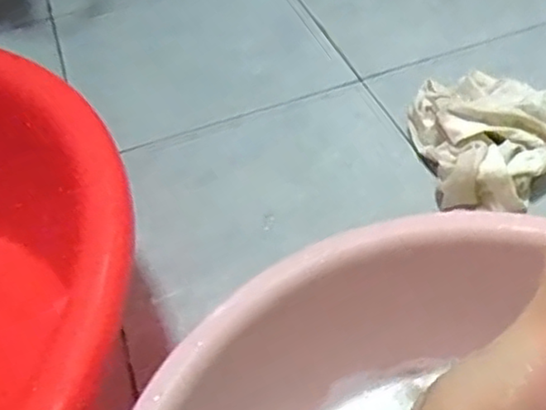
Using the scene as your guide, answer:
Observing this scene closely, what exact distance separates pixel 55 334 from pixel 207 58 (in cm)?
35.8

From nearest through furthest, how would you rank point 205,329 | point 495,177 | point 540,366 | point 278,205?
point 540,366, point 205,329, point 495,177, point 278,205

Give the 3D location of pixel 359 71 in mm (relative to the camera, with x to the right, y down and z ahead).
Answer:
(94, -145, 709)

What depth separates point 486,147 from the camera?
0.537 metres

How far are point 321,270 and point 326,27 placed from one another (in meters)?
0.489

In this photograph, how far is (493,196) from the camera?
539mm

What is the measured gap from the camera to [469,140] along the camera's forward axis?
1.798 ft

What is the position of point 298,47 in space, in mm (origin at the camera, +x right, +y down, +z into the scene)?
(29, -180, 750)

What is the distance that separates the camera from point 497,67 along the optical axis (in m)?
0.699

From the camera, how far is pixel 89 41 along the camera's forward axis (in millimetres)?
776

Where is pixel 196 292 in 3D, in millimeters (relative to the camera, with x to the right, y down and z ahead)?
(-63, 72, 543)

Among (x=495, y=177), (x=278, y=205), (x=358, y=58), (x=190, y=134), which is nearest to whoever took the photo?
(x=495, y=177)

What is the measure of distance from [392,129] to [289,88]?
12.9 cm

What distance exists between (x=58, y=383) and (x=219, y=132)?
278 millimetres

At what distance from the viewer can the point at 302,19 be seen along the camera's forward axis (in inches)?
31.44

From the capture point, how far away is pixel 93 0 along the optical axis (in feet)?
2.758

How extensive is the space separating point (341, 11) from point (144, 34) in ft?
0.805

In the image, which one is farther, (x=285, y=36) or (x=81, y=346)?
(x=285, y=36)

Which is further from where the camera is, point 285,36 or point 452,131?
point 285,36

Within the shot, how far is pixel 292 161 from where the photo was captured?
62.8 cm

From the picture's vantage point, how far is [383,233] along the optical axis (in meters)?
0.371
